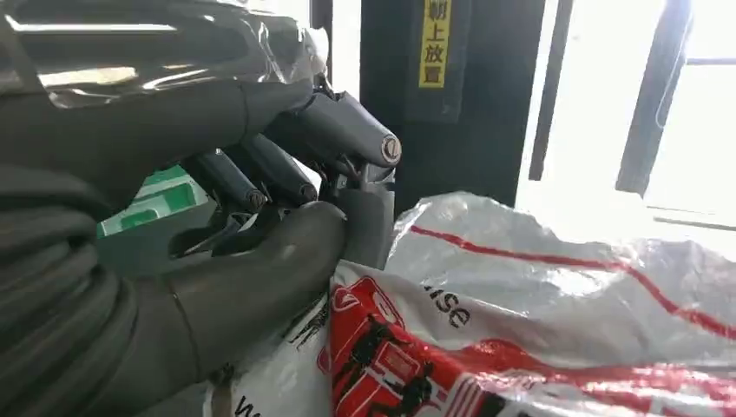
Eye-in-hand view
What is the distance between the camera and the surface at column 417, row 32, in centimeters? approximately 30.8 cm
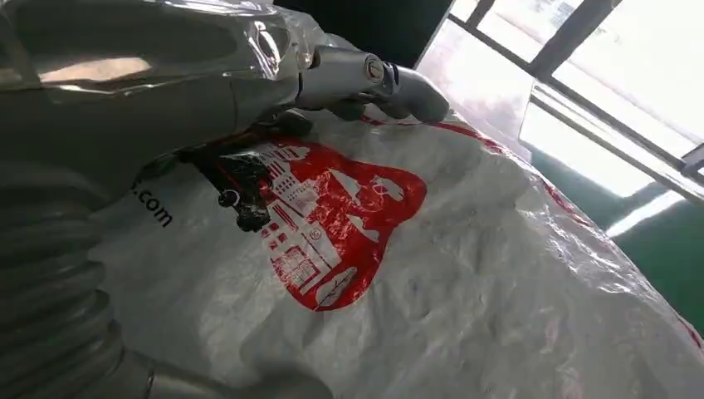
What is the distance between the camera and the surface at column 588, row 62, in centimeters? approximately 208.0 cm
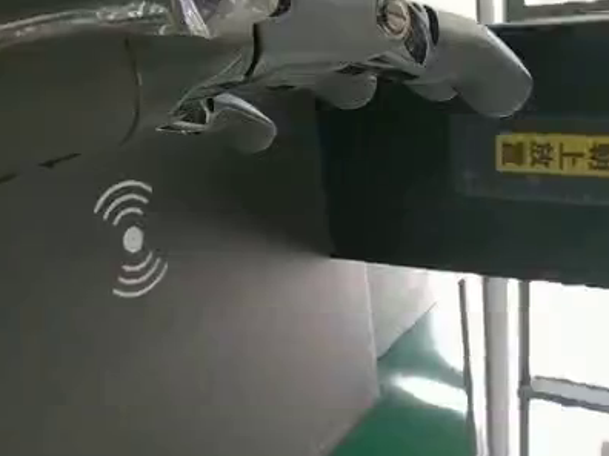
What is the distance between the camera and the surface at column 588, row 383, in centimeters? approximately 260.1 cm
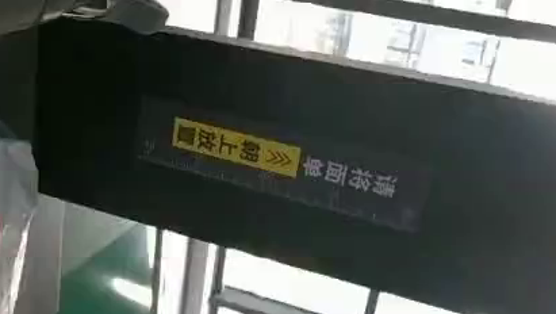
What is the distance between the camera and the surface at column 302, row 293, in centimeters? approximately 282.6 cm
